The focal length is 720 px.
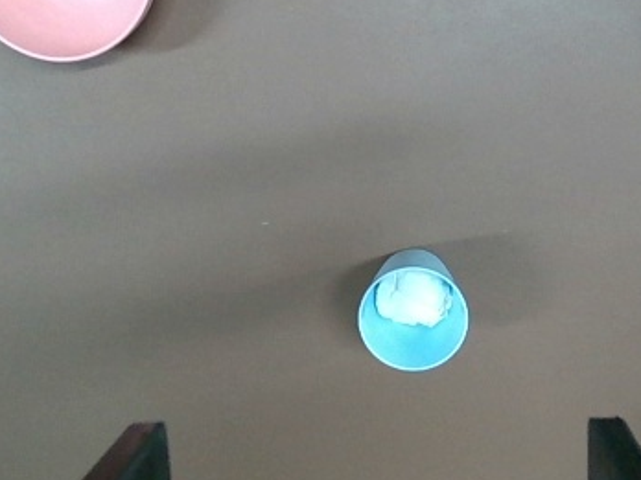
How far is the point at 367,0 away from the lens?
0.52 meters

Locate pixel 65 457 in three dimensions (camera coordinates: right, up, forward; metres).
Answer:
(-0.212, -0.182, 0.659)

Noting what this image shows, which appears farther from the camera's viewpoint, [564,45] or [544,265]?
[544,265]

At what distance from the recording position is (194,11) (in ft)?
1.78

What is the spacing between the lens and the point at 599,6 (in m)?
0.50

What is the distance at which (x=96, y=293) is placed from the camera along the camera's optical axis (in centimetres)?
61.5

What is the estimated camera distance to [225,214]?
58.2 centimetres

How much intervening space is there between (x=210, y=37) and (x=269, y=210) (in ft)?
0.46

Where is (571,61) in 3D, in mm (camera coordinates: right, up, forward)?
(190, 135, 512)

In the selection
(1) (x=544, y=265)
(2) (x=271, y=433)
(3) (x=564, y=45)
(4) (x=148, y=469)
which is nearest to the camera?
(4) (x=148, y=469)

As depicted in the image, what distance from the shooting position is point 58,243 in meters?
0.61

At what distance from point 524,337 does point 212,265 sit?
259 millimetres

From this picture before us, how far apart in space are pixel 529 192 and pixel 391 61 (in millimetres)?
148

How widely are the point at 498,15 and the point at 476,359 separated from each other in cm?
27.7

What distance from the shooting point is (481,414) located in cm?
59.8

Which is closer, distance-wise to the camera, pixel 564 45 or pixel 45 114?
pixel 564 45

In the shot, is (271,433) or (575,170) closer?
(575,170)

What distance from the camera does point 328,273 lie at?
22.99 inches

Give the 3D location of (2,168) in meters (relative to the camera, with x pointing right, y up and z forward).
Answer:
(-0.247, 0.058, 0.598)

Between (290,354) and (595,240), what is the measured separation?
10.45 inches

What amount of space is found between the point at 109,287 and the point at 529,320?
0.34m

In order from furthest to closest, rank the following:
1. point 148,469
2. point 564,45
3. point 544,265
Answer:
point 544,265 → point 564,45 → point 148,469

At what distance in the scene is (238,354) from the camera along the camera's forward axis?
0.61 metres
